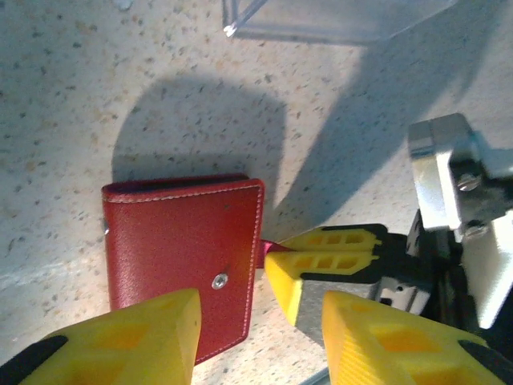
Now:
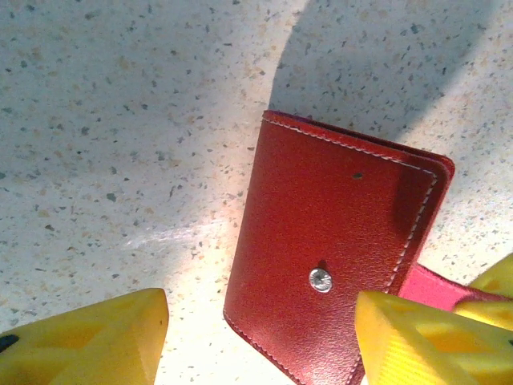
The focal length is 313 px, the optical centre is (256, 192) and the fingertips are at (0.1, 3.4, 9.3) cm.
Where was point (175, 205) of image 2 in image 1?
[17, 260]
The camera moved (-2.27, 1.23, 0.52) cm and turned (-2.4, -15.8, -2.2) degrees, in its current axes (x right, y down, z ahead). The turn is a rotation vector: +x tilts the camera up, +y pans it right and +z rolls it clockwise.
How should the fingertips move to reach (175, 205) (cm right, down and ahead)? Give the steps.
In image 1: (17, 260)
Lens distortion: small
Corrected for the turn = (17, 260) rotated by (2.4, 15.8, 2.2) degrees = (132, 231)
Parallax in x = 132 - 175 = -43 px
Pixels from centre = 132 - 256 = -124 px
Depth = (focal length * move right - pixels from centre * move ahead) / parallax = (313 * (-2.27) - (-124) * 0.52) / (-43) = (-710.51 - (-64.48)) / (-43) = -646.03 / (-43) = 15.0 cm
Right of the camera = (x - centre x) * depth / focal length = (175 - 256) * 15.0 / 313 = -3.9 cm
Down from the camera = (y - centre y) * depth / focal length = (205 - 192) * 15.0 / 313 = 0.6 cm
Offset = (right, down, depth) - fingertips = (-3.9, 0.6, 15.0) - (0.1, 3.4, 9.3) = (-4.0, -2.8, 5.7) cm
Would the fingertips close on that exact spot? no
